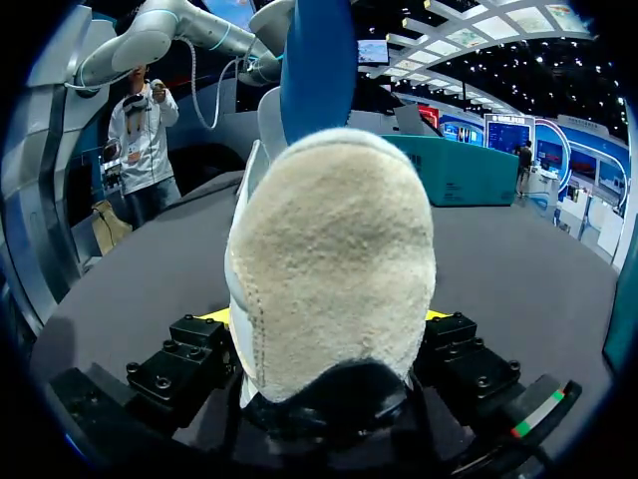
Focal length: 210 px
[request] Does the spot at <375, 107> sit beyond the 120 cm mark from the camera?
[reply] Yes.
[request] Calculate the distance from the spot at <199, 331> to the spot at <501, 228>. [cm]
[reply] 43.9
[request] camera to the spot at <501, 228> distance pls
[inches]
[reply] 11.3
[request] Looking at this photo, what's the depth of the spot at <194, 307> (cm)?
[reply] 14.9
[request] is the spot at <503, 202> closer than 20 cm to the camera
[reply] No.
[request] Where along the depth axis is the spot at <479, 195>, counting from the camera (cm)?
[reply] 38.6
